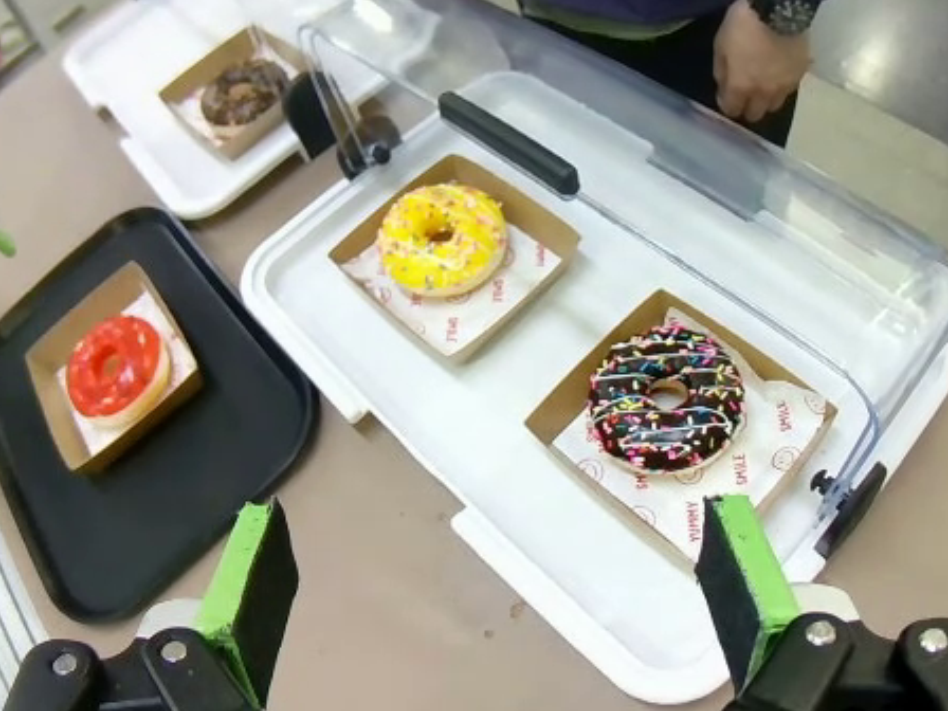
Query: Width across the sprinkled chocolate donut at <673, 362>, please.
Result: 92 millimetres
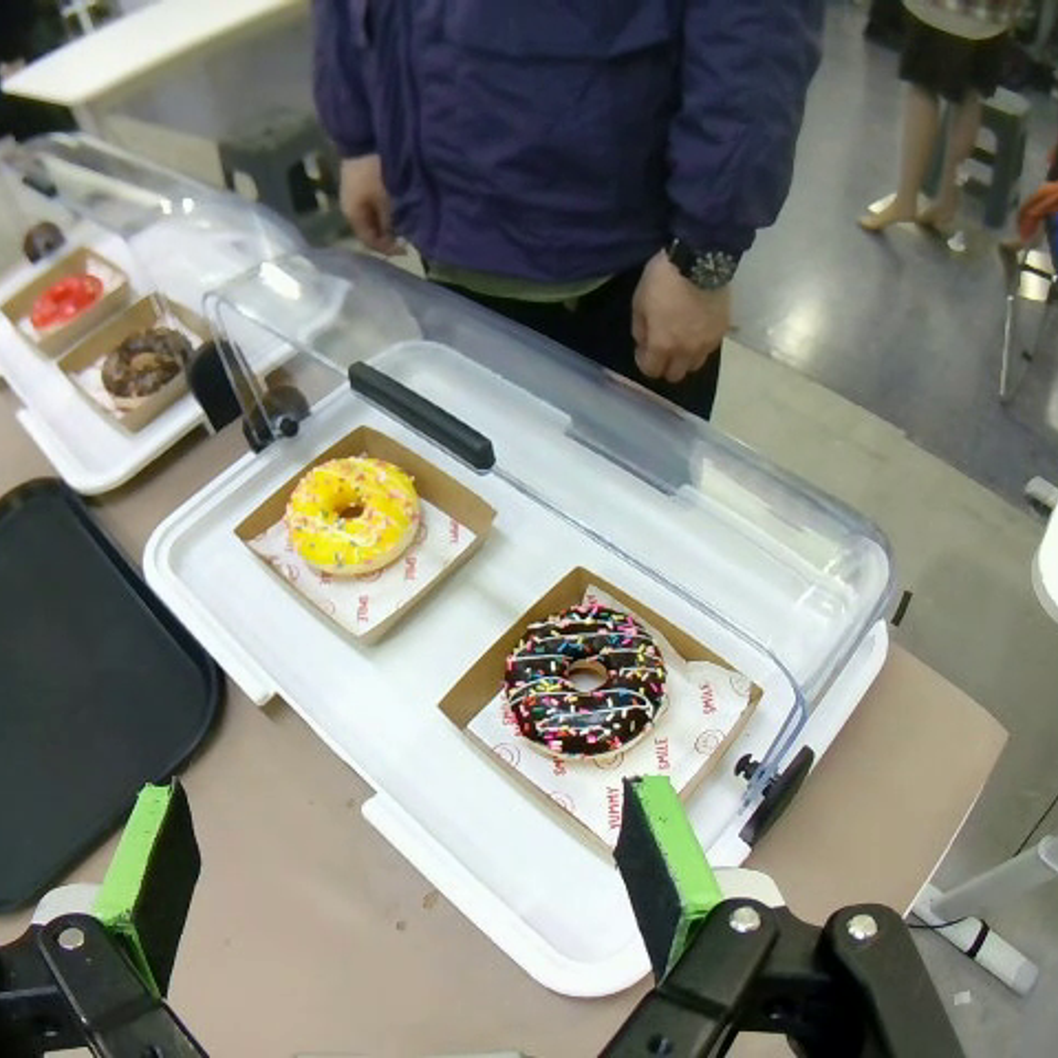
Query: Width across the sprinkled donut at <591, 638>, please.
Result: 90 millimetres
